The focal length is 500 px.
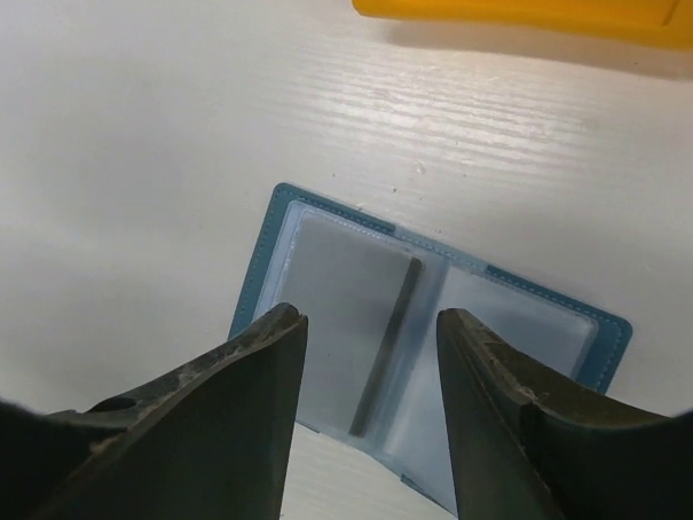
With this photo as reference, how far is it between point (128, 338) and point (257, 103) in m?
0.14

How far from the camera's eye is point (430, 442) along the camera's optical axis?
0.21 m

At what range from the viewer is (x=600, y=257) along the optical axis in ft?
0.62

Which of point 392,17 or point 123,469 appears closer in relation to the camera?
point 123,469

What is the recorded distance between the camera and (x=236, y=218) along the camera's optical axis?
23.6 centimetres

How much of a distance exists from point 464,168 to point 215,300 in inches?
5.24

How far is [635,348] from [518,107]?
0.11 m

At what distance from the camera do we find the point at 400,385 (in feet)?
0.69

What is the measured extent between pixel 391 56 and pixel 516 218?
85mm

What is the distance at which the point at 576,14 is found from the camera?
0.16m

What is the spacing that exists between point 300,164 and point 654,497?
197 millimetres

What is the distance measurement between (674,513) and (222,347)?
3.55 inches

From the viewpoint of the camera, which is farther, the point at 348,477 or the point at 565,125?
the point at 348,477

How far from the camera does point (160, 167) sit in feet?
0.81

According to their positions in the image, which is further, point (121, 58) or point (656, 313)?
point (121, 58)

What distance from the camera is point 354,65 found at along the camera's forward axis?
0.692 feet

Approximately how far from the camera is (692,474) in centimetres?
3.8

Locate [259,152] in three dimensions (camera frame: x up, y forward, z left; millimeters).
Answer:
(49, 229, 39)

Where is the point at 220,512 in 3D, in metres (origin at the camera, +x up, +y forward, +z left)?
(-0.041, 0.082, 0.020)

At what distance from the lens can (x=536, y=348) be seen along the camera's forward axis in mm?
197

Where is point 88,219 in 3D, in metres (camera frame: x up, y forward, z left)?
(0.021, 0.262, 0.132)

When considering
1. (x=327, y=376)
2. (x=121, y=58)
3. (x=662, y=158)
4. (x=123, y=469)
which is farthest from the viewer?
(x=121, y=58)

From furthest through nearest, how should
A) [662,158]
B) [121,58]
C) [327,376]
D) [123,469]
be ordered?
[121,58]
[327,376]
[662,158]
[123,469]
